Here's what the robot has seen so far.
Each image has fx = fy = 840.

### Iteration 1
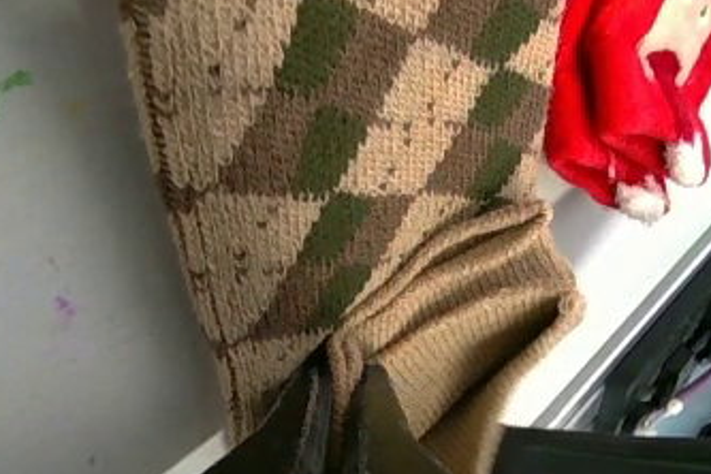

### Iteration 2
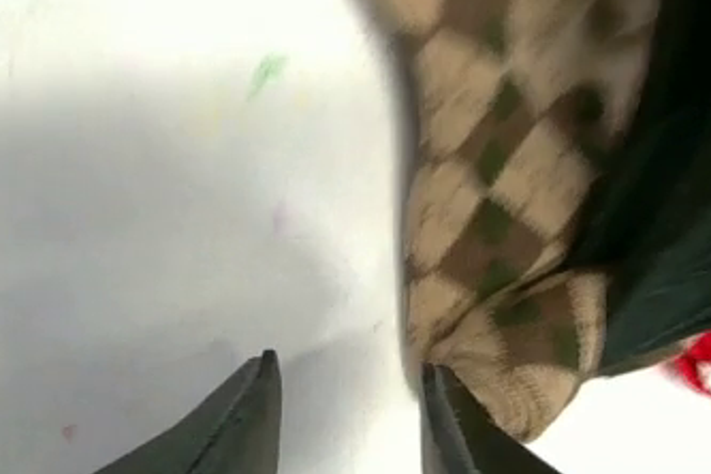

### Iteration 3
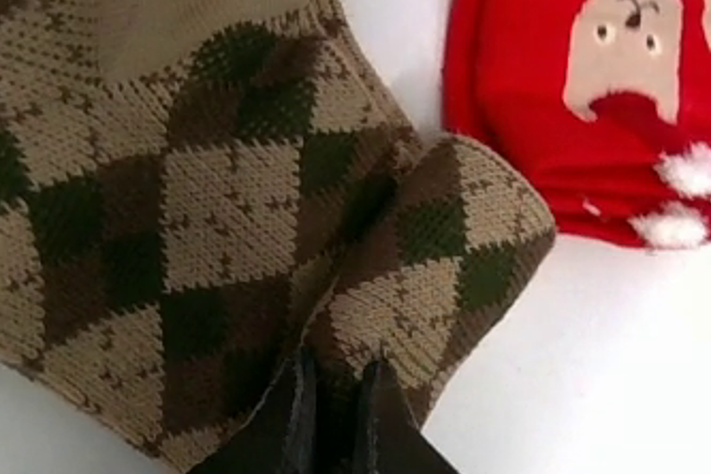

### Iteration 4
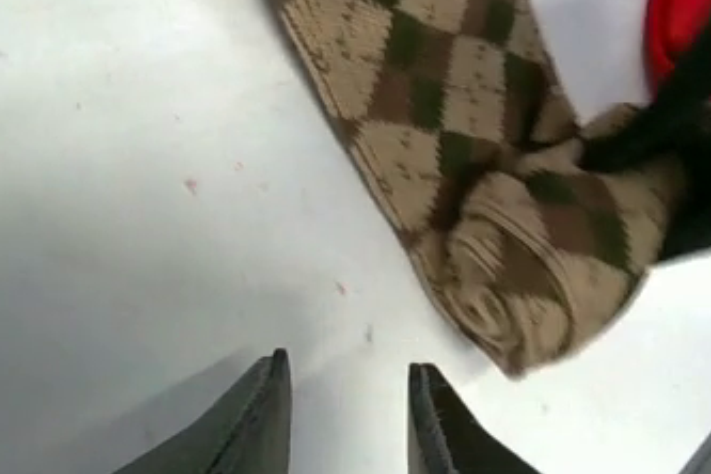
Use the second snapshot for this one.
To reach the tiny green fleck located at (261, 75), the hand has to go left.
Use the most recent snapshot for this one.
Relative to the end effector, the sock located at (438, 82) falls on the right.
